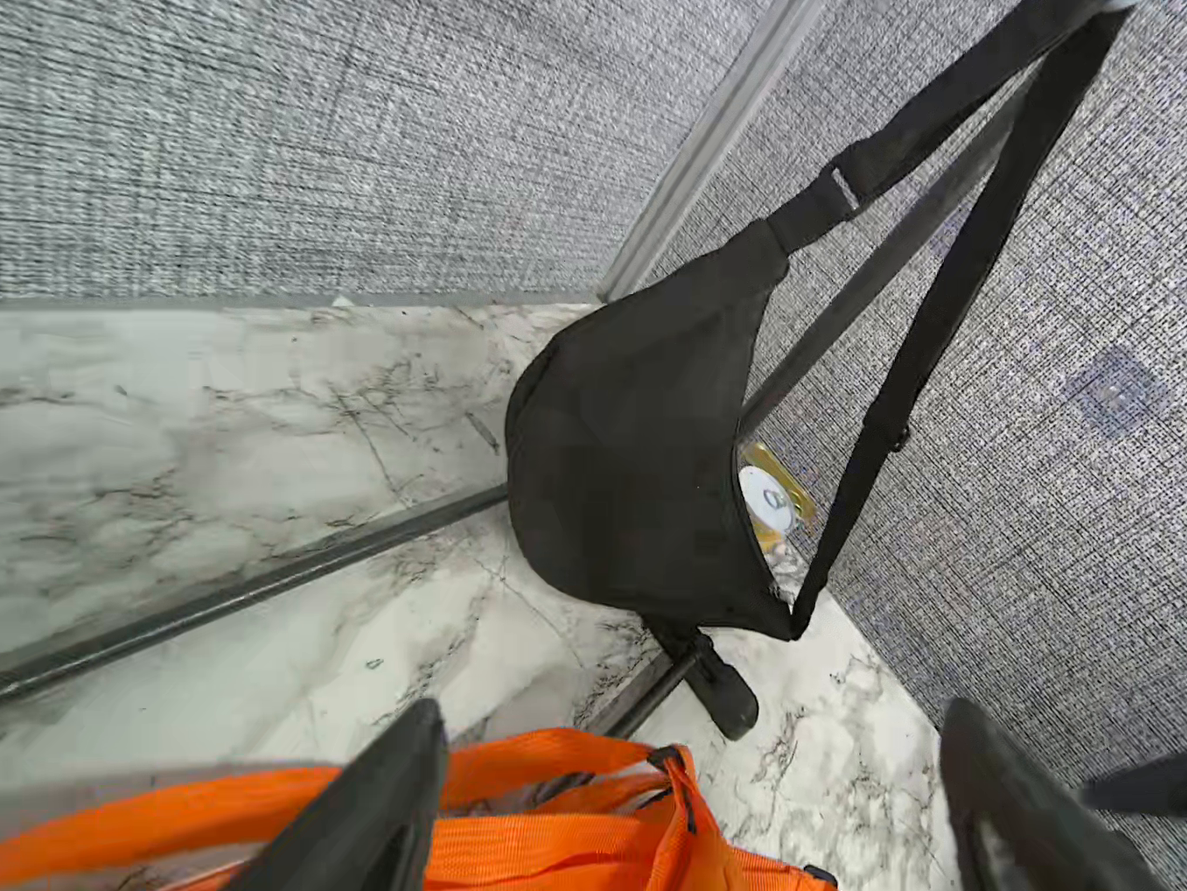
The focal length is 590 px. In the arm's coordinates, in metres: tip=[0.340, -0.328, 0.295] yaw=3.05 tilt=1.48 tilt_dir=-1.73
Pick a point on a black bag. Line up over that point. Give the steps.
Black bag: at (631, 522)
Going straight down, the gripper lands: below the picture
Gap right in the picture ≈ 0.056 m
Gap up in the picture ≈ 0.180 m
Picture right, in the arm's axes = (cos(yaw), sin(yaw)) = (cos(3.05), sin(3.05)) = (-0.996, 0.091)
Picture up, in the arm's axes = (-sin(yaw), cos(yaw)) = (-0.091, -0.996)
Move = gap right * picture right + gap up * picture up = 0.056 * (-0.996, 0.091) + 0.180 * (-0.091, -0.996) = (-0.072, -0.174) m
Goal = tip + move = (0.340, -0.328) + (-0.072, -0.174) = (0.268, -0.502) m
Distance to move = sqrt((-0.072)^2 + (-0.174)^2) = 0.188 m
Lined up to begin with (within 0.02 m)? 0.188 >= 0.02, so no
